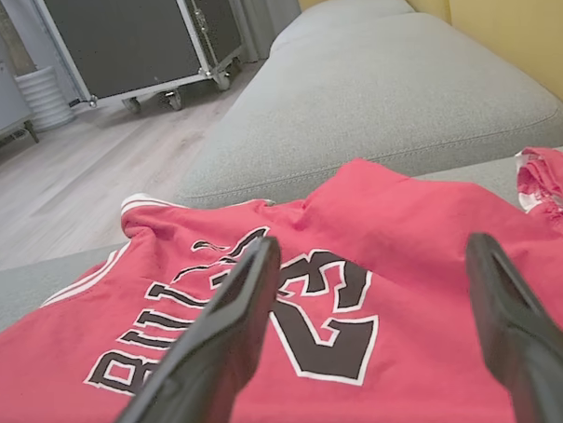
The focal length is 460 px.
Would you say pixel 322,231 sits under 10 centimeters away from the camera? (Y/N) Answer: N
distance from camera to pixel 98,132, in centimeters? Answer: 275.2
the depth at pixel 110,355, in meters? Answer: 0.269
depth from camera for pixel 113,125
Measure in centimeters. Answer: 282.5
